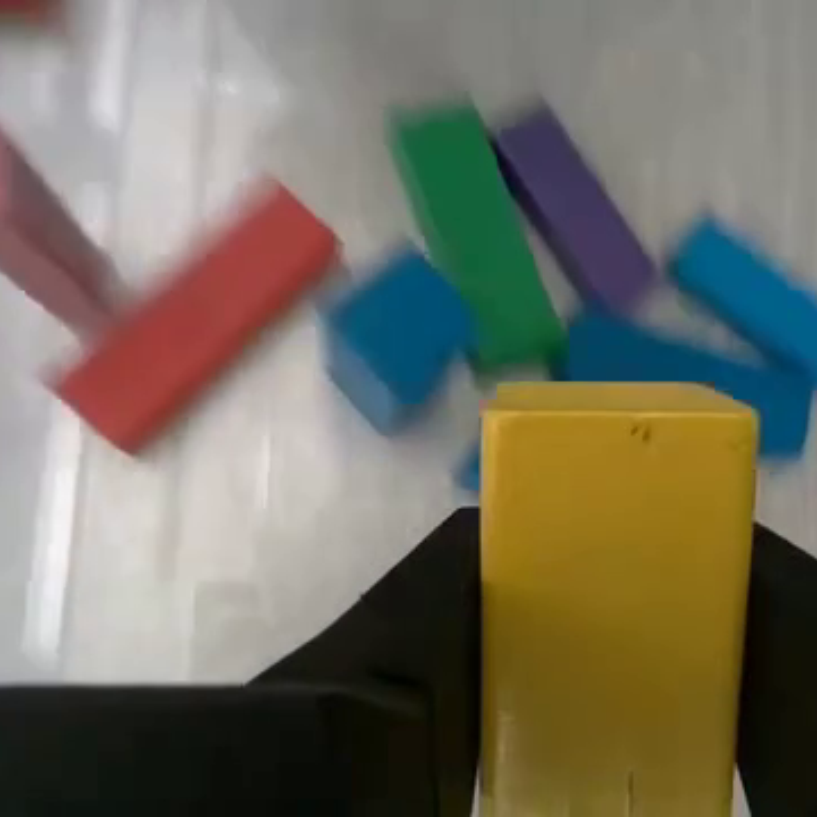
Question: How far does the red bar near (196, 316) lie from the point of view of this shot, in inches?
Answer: Close to 8in.

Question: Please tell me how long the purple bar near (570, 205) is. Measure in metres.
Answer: My estimate is 0.08m.

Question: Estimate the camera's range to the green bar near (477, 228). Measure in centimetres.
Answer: The depth is 24cm.

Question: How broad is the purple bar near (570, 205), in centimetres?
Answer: That'd be about 3cm.

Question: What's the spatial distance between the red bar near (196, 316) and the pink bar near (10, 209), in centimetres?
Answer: approx 6cm

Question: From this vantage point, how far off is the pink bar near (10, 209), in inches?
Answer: Somewhere near 6in.

